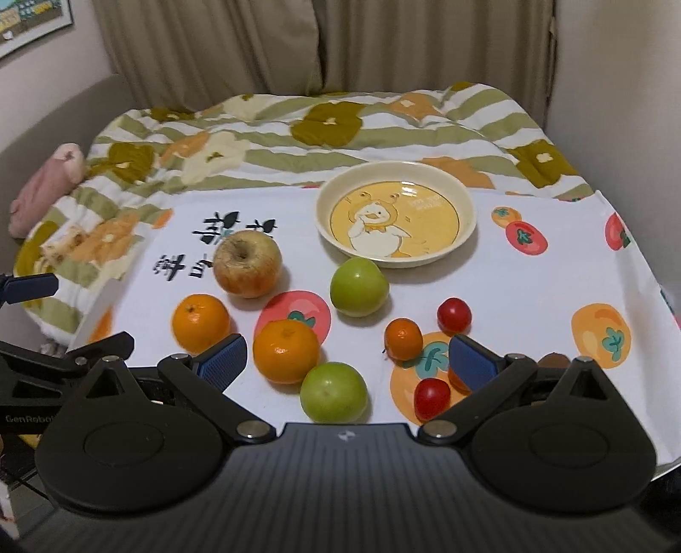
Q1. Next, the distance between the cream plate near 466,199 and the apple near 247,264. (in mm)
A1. Around 270 mm.

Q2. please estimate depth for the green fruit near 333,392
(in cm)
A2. Roughly 21.4 cm.

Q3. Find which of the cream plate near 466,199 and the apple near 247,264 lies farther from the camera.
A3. The cream plate is the more distant one.

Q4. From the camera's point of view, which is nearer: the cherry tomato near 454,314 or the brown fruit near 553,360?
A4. The brown fruit is closer.

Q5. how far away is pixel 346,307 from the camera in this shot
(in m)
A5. Roughly 0.286 m.

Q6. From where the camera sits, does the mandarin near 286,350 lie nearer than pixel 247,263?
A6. yes

